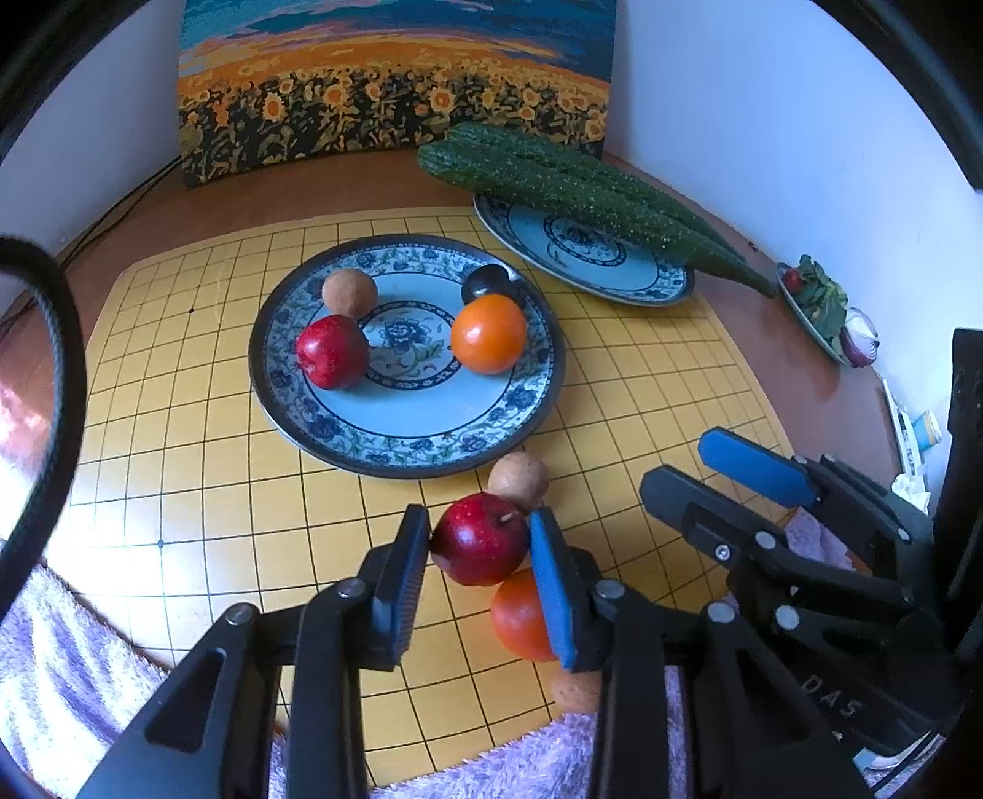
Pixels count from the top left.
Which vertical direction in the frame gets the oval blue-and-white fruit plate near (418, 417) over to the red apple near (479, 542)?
Down.

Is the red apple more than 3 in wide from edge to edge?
No.

